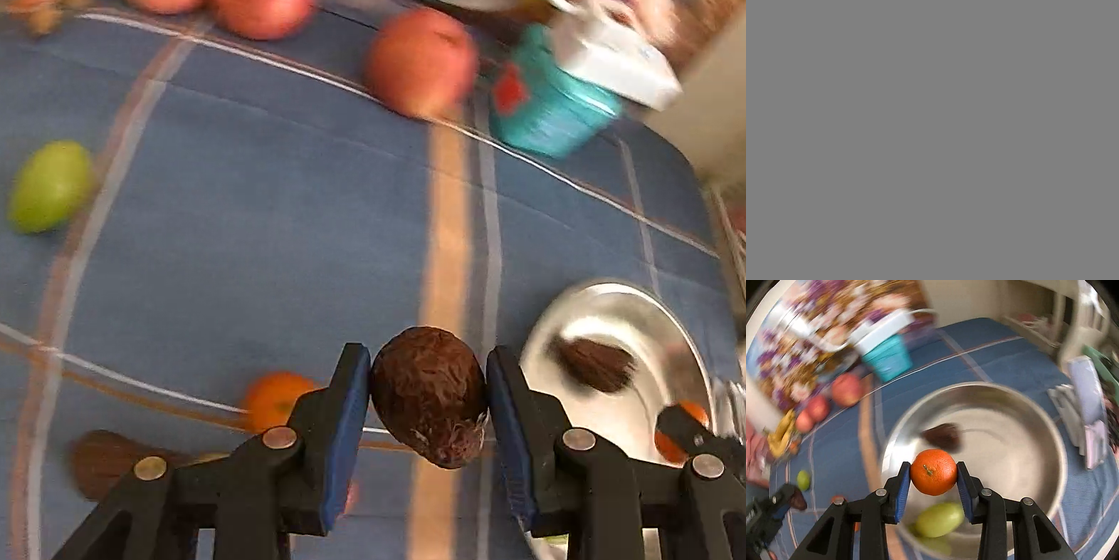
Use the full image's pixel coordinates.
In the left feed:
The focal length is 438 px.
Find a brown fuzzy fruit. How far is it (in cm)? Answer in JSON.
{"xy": [428, 398], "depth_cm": 10.4}
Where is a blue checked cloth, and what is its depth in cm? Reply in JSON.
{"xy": [245, 195], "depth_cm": 22.0}
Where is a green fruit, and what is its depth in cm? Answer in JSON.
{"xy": [50, 185], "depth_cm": 14.6}
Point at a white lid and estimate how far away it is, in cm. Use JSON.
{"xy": [615, 55], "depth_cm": 27.0}
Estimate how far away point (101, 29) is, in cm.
21.2
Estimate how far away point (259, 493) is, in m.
0.06
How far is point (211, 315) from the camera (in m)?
0.19
